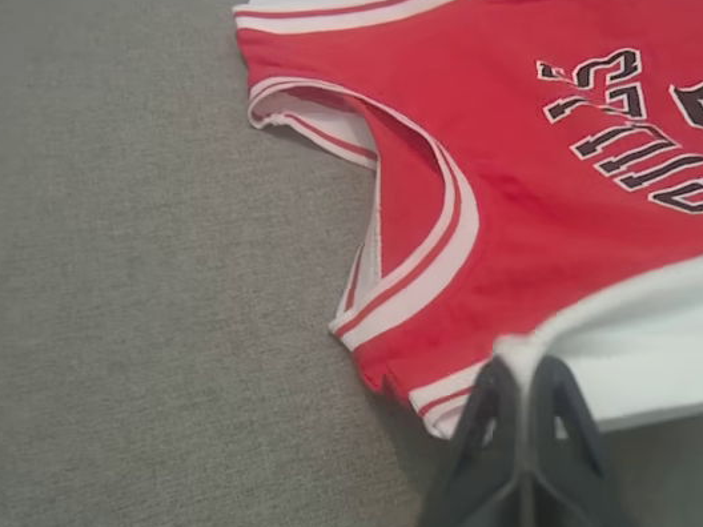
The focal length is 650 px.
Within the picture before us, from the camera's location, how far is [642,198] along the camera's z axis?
0.880 ft

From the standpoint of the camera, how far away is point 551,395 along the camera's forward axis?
0.09 metres

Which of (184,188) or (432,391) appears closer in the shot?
(432,391)

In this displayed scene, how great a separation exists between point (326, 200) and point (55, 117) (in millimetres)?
133

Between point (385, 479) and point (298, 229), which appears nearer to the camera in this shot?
point (385, 479)

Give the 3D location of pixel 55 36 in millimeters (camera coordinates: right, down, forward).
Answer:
(-147, -115, 396)

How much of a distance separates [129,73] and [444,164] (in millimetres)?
172

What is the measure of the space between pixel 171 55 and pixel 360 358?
214mm

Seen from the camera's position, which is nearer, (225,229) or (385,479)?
(385,479)

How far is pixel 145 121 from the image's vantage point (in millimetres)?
343

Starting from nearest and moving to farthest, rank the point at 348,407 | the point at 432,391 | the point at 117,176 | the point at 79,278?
1. the point at 432,391
2. the point at 348,407
3. the point at 79,278
4. the point at 117,176

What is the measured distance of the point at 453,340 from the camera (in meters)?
0.24

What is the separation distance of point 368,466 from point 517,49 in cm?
24.4

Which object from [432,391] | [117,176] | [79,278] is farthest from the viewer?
[117,176]

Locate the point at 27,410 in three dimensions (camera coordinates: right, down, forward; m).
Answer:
(-0.107, 0.051, 0.252)

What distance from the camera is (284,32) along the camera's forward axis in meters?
0.37

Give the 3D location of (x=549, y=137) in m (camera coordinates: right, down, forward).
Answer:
(0.093, -0.061, 0.309)

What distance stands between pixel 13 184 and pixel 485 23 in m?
0.24

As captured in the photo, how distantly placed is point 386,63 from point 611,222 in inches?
6.16

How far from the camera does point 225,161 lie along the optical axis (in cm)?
32.3

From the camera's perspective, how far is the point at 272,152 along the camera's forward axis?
32.6 cm

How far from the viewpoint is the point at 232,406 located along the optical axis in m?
0.25

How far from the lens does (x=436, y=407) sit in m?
0.21
